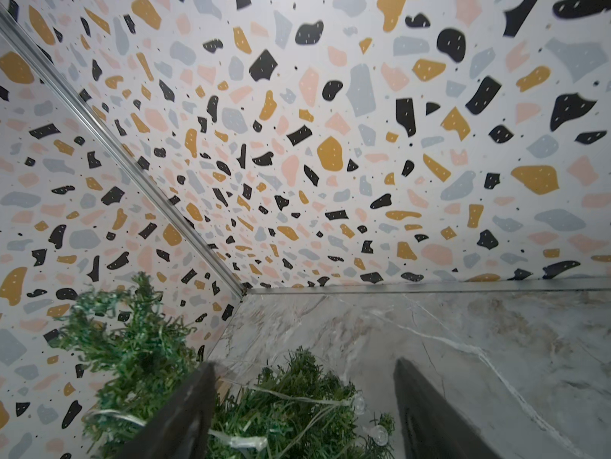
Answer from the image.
In terms of depth, which comes first from the camera: pixel 358,228 or pixel 605,332? Reply in plain English. That's pixel 605,332.
Give me the range from the camera to pixel 139,73. Round it. Reply in plain English. Looks like 22 inches.
Please tell me the depth of pixel 146,201 as seen from the camera. Round it. Reply in plain English. Estimated at 31 inches.
Does pixel 286,62 lie farther from the camera than pixel 162,146? Return a boolean. False
What depth does the camera see pixel 275,116 at? Round it. Reply in plain English. The depth is 19 inches.
